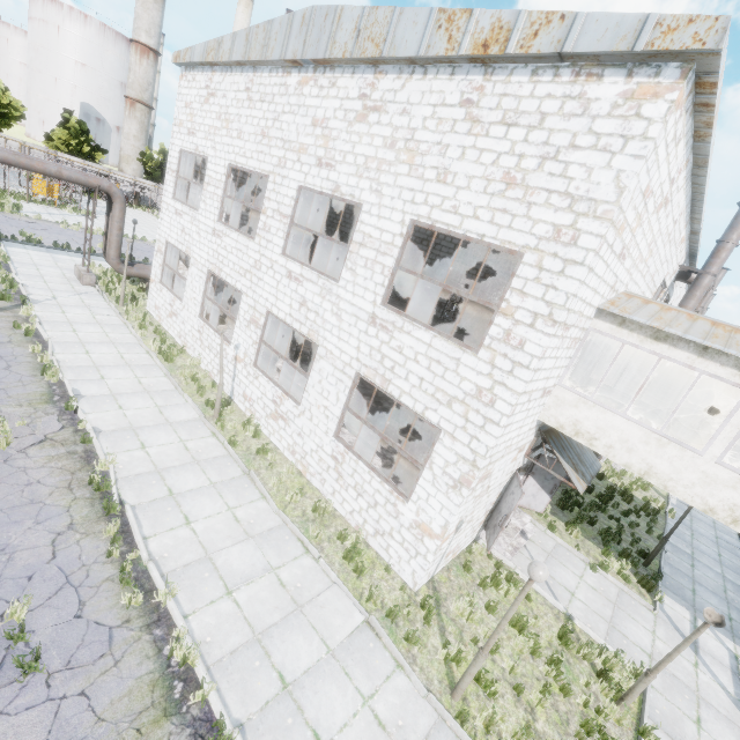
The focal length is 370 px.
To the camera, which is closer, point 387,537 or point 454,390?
point 454,390

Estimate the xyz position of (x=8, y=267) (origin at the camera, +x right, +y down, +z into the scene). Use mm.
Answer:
(-17761, -5030, 18188)

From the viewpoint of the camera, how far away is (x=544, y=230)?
6.74 m

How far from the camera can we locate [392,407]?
57.2 ft

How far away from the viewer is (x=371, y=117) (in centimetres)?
923

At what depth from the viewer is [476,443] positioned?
772 centimetres

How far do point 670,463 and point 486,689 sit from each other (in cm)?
591

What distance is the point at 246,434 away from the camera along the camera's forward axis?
12.3 meters

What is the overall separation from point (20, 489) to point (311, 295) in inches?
316

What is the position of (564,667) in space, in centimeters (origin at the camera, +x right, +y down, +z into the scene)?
(441, 675, 838)

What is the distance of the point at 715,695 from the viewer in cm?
909

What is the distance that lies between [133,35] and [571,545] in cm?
11758

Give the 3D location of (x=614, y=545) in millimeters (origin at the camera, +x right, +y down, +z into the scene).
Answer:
(9119, 6532, 13797)

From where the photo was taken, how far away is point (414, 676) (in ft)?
22.8

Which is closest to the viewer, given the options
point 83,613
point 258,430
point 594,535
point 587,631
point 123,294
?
point 83,613

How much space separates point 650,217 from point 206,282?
1458cm

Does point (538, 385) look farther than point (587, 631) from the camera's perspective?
No

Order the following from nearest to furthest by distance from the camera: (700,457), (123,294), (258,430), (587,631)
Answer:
(700,457), (587,631), (258,430), (123,294)

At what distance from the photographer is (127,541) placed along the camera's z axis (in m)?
7.62

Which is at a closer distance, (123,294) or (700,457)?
(700,457)

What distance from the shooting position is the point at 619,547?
13.8 metres

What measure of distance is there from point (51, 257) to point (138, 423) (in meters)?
17.8

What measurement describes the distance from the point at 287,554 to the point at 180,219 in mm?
14866
